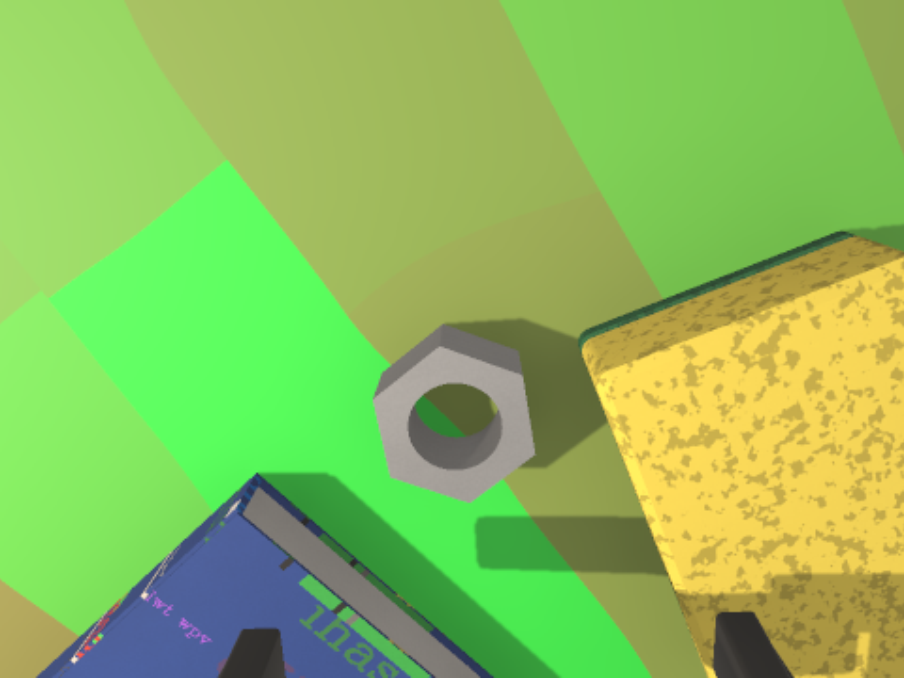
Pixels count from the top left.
Input: What three-part shift, in the hand's frame, reaches the nut at (443, 452)? Use metres.
Output: Left by 0.012 metres, up by 0.026 metres, forward by 0.033 metres.
Input: In which direction and by how much should the end effector translate sideways to align with the sponge at (810, 464)? Use metres.
Output: Right by 0.062 metres.
Input: In the end effector's frame, where vertically is the sponge at (810, 464) compared with the gripper's line of pointing? Use metres.
Output: Up by 0.033 metres.
Input: Give me the depth of the sponge at (810, 464). Use metres.
Output: Approximately 0.151 metres.
